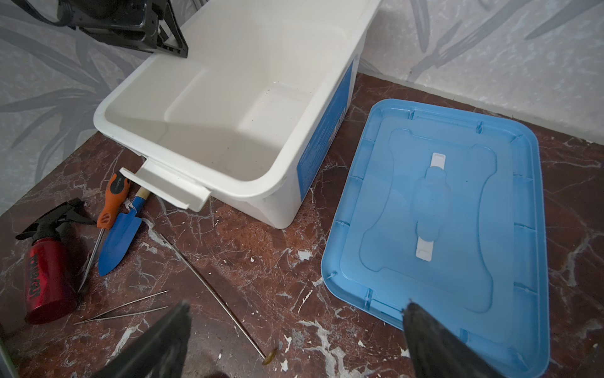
Q: If the hand sits mid-frame, which side of it, right or left, has less room to spare because of the blue lid?
(A) right
(B) left
A: (A) right
Q: Which vertical rule-of-thirds line is the blue lid farther from: left or right?
(A) left
(B) right
A: (A) left
